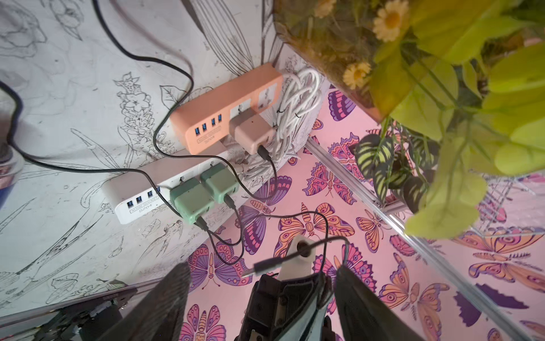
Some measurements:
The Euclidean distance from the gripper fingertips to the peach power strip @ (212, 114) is 0.170m.
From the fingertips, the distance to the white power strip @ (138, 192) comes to 0.182m.
